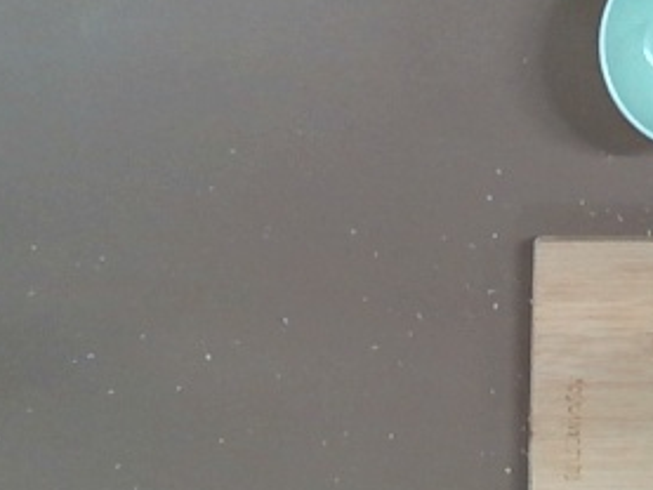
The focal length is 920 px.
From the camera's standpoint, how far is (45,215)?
1.920ft

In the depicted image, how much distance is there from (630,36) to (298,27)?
0.192 meters

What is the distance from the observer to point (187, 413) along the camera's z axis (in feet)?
1.976

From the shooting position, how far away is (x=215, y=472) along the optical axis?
609mm

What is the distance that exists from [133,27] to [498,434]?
33.4 cm

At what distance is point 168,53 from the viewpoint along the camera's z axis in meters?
0.551

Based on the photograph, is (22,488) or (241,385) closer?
(241,385)

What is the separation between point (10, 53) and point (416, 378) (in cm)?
31.2

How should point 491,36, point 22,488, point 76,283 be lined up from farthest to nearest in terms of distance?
1. point 22,488
2. point 76,283
3. point 491,36

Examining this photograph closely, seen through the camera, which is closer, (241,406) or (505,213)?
(505,213)

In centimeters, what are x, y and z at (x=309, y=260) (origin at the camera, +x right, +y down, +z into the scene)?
(-0.8, 0.9, 56.8)

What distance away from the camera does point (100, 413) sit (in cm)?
61.1

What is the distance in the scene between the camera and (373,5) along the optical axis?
0.527 meters

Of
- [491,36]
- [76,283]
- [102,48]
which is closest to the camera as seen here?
[491,36]

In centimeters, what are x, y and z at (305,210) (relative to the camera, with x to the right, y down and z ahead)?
(-1.1, -2.1, 56.1)

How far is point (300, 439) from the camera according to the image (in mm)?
596

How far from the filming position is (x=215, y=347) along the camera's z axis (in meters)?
0.589

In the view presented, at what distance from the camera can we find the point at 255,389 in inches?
23.32

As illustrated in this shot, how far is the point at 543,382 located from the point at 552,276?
0.067 metres

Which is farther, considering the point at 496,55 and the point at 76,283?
the point at 76,283

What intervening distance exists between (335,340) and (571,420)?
0.507 ft

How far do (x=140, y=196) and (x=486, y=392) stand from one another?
24.5cm

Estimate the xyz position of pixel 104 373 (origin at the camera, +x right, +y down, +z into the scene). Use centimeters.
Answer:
(-13.6, 8.0, 60.4)
